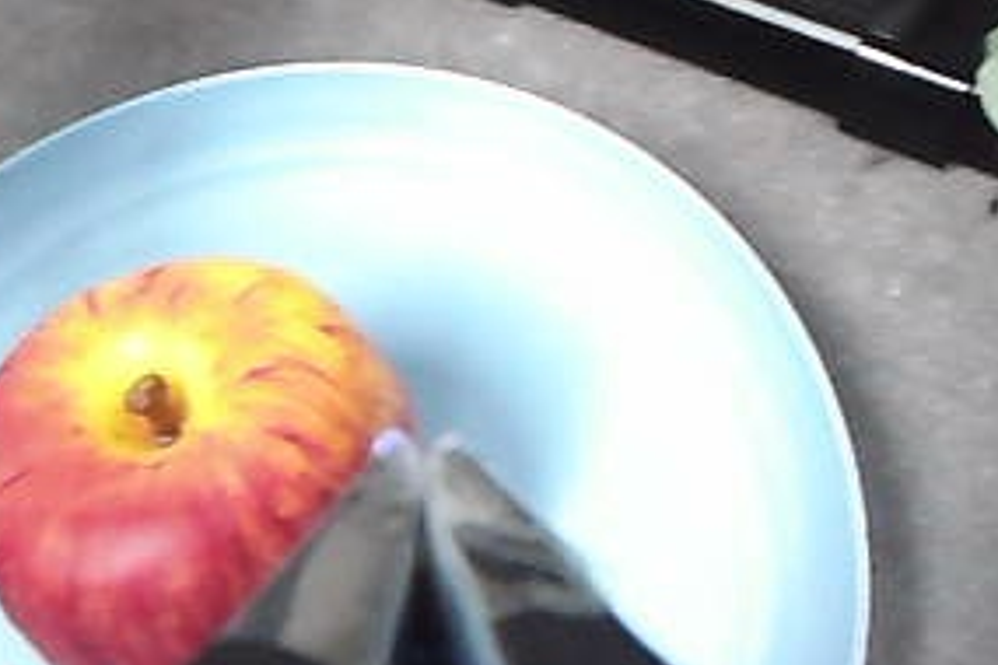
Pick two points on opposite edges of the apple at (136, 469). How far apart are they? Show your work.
Physical size ≈ 6.5 cm
Edge pixels: (2, 604), (319, 288)
Apparent size = √((319 - 2)² + (604 - 288)²) = 448 px
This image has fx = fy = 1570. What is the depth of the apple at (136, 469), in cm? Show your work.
Depth = focal length · physical size / apparent size = 1570 · 6.5 / 448 = 22.8 cm
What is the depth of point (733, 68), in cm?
33.5
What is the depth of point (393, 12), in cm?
36.0
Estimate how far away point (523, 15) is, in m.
0.355
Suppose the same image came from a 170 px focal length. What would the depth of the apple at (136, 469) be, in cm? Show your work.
Depth = focal length · physical size / apparent size = 170 · 6.5 / 448 = 2.5 cm
